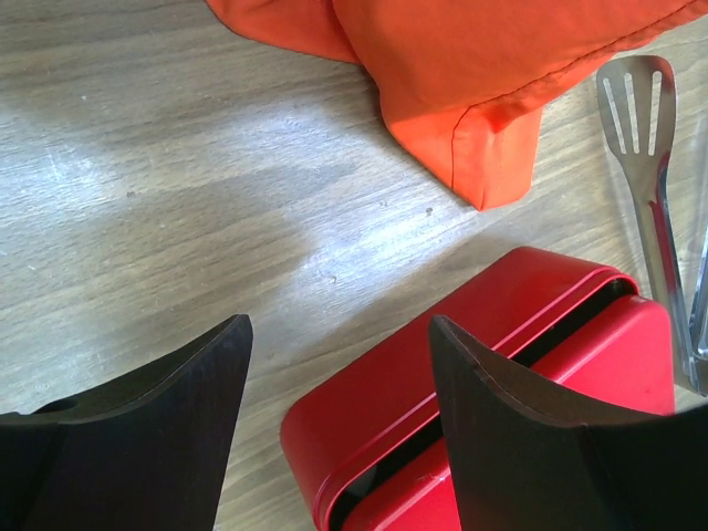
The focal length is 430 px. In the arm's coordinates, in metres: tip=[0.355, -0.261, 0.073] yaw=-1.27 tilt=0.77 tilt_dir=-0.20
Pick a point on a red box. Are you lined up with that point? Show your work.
Red box: at (362, 441)
Going straight down, the gripper lands at: (292, 288)
Gap right in the image ≈ 0.014 m
Gap up in the image ≈ -0.053 m
Image right, in the arm's axes = (cos(yaw), sin(yaw)) = (cos(-1.27), sin(-1.27)) = (0.296, -0.955)
Image up, in the arm's axes = (-sin(yaw), cos(yaw)) = (0.955, 0.296)
Move = gap right × image right + gap up × image up = 0.014 × (0.296, -0.955) + (-0.053) × (0.955, 0.296) = (-0.046, -0.029) m
Target = tip + move = (0.355, -0.261) + (-0.046, -0.029) = (0.309, -0.290) m
Distance to move = √((-0.046)² + (-0.029)²) = 0.054 m
Lined up (within 0.02 m)? 0.054 ≥ 0.02, so no
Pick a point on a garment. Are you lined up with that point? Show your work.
Garment: at (466, 72)
Going straight down, the gripper lands at: (292, 288)
Gap right in the image ≈ 0.040 m
Gap up in the image ≈ 0.083 m
Image right, in the arm's axes = (cos(yaw), sin(yaw)) = (cos(-1.27), sin(-1.27)) = (0.296, -0.955)
Image up, in the arm's axes = (-sin(yaw), cos(yaw)) = (0.955, 0.296)
Move = gap right × image right + gap up × image up = 0.040 × (0.296, -0.955) + 0.083 × (0.955, 0.296) = (0.091, -0.014) m
Target = tip + move = (0.355, -0.261) + (0.091, -0.014) = (0.446, -0.275) m
Distance to move = √(0.091² + (-0.014)²) = 0.092 m
Lined up (within 0.02 m)? 0.092 ≥ 0.02, so no
